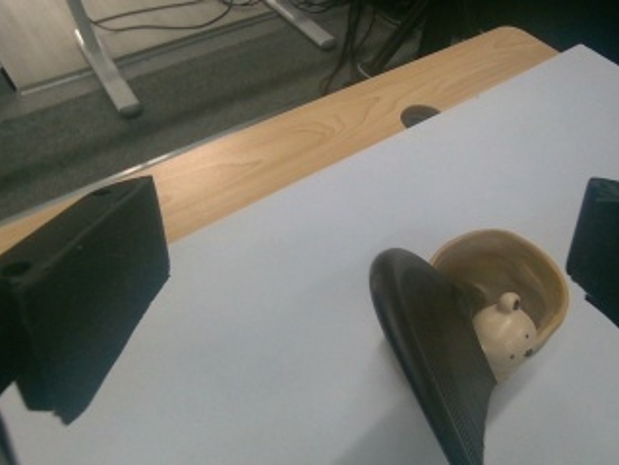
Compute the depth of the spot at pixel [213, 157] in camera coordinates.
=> 389 millimeters.
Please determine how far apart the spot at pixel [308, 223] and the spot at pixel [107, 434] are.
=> 182 millimeters.
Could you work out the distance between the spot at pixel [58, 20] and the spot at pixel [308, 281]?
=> 1810 millimeters.
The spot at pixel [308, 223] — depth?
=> 322 millimeters.
